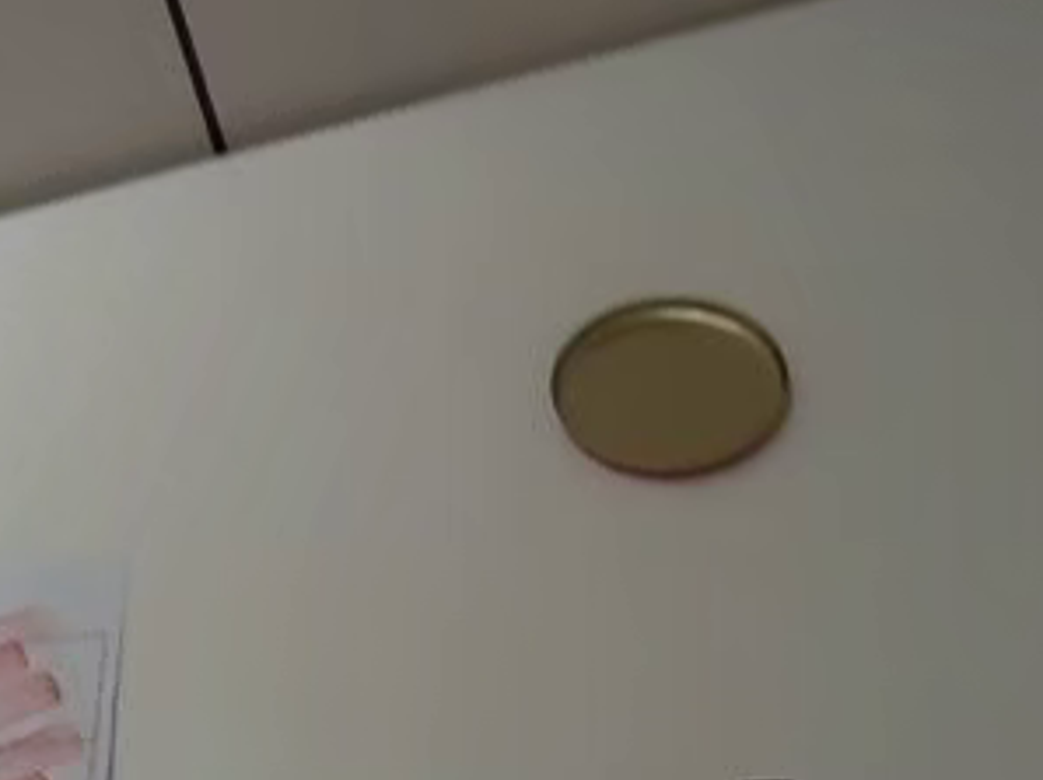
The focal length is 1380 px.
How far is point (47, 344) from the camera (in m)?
0.44
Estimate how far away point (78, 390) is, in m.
0.43
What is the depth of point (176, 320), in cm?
43.9
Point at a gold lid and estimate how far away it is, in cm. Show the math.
Location: (670, 383)
Opposite edges: (551, 386), (789, 386)
Size in the image = 789 - 551 = 238 px
Actual size ≈ 6.6 cm
Depth = focal length · actual size / size in the image = 1380 · 6.6 / 238 = 38.3 cm
